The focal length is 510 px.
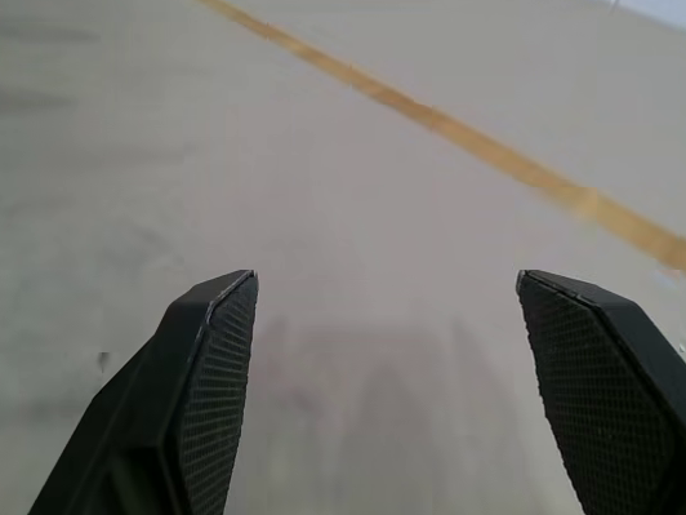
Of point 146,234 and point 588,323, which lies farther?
point 146,234

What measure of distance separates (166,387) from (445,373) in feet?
0.349

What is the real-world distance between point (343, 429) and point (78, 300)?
0.299 ft

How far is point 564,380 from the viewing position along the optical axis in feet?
0.277

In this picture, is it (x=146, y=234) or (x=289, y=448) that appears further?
(x=146, y=234)

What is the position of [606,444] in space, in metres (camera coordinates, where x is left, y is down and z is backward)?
(-0.037, 0.026, -0.071)

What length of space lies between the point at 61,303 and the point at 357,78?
21.0 cm

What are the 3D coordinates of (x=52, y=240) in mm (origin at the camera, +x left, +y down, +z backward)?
(100, -6, -174)

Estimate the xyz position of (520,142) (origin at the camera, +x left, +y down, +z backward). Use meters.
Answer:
(-0.093, -0.060, -0.264)

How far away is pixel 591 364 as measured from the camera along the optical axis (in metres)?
0.075

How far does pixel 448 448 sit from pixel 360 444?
24mm

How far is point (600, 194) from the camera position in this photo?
0.238 metres

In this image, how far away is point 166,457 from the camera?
6.0cm

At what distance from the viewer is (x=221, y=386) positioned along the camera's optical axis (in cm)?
7.6

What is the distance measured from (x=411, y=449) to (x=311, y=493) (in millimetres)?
29

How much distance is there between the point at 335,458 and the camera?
0.132 m

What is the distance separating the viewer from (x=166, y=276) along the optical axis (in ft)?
0.554

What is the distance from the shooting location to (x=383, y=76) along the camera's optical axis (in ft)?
0.993

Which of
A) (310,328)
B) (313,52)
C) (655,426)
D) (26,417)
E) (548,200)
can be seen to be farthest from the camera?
(313,52)

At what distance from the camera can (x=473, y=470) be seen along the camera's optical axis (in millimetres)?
133

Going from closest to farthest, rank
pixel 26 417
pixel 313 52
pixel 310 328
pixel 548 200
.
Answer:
pixel 26 417, pixel 310 328, pixel 548 200, pixel 313 52

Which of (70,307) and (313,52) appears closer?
(70,307)

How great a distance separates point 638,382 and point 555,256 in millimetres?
146
